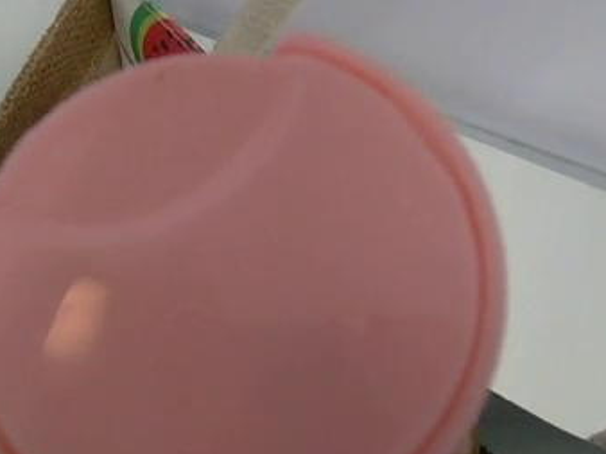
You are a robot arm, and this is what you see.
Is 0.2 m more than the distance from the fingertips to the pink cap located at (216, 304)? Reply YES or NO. YES
